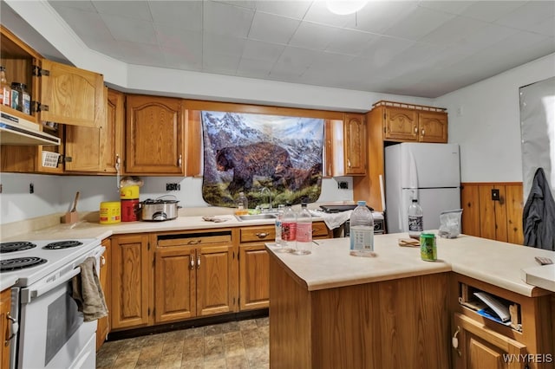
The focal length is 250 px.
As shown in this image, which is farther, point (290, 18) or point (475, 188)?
point (475, 188)

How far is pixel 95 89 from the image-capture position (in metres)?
1.96

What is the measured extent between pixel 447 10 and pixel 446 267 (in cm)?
174

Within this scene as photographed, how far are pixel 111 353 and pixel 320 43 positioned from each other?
3.00 meters

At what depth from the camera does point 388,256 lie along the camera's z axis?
4.02ft

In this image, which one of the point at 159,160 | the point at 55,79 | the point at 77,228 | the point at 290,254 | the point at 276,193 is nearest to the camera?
the point at 290,254

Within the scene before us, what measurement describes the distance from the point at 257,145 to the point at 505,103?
2722 mm

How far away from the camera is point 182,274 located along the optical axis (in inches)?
86.4

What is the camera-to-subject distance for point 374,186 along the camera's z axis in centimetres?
315

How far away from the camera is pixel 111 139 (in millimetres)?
2332

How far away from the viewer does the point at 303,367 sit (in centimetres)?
99

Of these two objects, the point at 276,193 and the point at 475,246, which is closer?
the point at 475,246

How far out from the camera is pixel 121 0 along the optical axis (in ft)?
5.21

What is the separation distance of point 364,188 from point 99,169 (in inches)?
115

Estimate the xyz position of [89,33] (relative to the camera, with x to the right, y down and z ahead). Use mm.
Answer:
(-1441, -1161, 1916)

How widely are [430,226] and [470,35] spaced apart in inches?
75.6

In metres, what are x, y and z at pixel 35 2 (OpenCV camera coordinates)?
(-1.46, -1.10, 1.51)

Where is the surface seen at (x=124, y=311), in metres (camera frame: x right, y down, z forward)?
(-1.26, 1.05, 2.06)

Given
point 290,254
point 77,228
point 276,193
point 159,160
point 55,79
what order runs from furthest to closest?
1. point 276,193
2. point 159,160
3. point 77,228
4. point 55,79
5. point 290,254

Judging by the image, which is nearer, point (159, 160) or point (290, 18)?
point (290, 18)

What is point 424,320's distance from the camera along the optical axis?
3.60 feet

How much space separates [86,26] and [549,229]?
410 centimetres

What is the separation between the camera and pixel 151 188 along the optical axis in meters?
2.74
